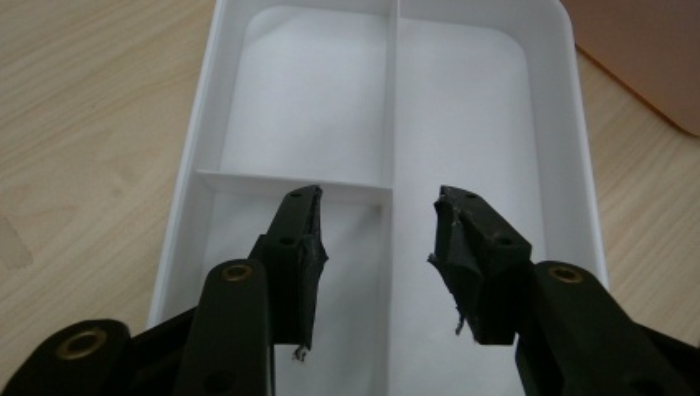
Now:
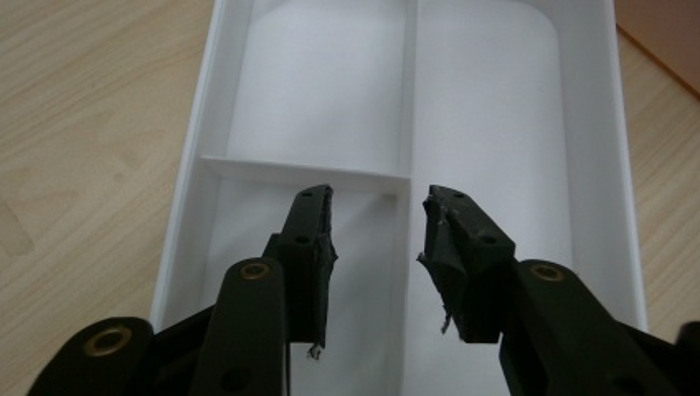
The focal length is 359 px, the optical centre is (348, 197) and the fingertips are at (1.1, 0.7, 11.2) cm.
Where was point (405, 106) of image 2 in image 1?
[387, 121]
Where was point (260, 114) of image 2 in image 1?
[252, 131]
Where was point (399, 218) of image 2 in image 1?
[383, 228]
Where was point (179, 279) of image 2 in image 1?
[175, 287]
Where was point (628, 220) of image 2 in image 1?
[593, 225]
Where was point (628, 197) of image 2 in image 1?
[592, 203]
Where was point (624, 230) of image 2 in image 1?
[590, 234]
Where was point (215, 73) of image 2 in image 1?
[210, 94]
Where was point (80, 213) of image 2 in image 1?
[78, 227]
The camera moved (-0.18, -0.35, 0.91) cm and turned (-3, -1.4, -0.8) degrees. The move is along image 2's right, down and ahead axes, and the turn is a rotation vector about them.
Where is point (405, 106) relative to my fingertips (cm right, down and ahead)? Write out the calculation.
Match in image 1: (387, 121)
Lens distortion: small
With the camera's turn undone = (387, 121) rotated by (3, 1.4, 0.8) degrees = (398, 101)
Disparity in x = 398 - 405 = -7 px, too small to triangulate
Depth by eye ~ 15.3 cm
Right of the camera = (x - centre x) * depth / focal length = (405 - 348) * 15.3 / 359 = 2.4 cm
Down from the camera = (y - centre y) * depth / focal length = (106 - 197) * 15.3 / 359 = -3.9 cm
Offset = (right, down, depth) - fingertips = (2.4, -3.9, 15.3) - (1.1, 0.7, 11.2) = (1.3, -4.6, 4.1) cm
If I closed now, would that point be between the fingertips? no
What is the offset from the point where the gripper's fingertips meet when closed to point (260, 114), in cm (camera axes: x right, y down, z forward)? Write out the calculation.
Match in image 1: (252, 131)
Lens distortion: small
With the camera's turn undone = (252, 131) rotated by (3, 1.4, 0.8) degrees = (261, 111)
Disparity in y = 111 - 114 = -3 px, too small to triangulate
Depth by eye ~ 15.6 cm
Right of the camera = (x - centre x) * depth / focal length = (260 - 348) * 15.6 / 359 = -3.8 cm
Down from the camera = (y - centre y) * depth / focal length = (114 - 197) * 15.6 / 359 = -3.6 cm
Offset = (right, down, depth) - fingertips = (-3.8, -3.6, 15.6) - (1.1, 0.7, 11.2) = (-4.9, -4.3, 4.4) cm
If I closed now, would that point be between the fingertips? no
